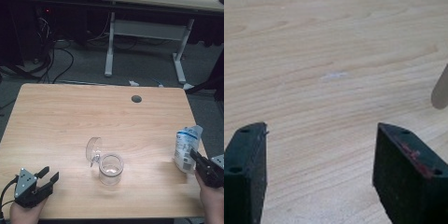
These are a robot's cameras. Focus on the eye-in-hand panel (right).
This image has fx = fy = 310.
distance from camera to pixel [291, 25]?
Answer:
About 0.333 metres from the camera.
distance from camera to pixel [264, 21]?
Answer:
About 0.331 metres from the camera.
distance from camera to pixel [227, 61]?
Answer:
About 0.254 metres from the camera.
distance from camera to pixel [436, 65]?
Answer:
About 0.315 metres from the camera.
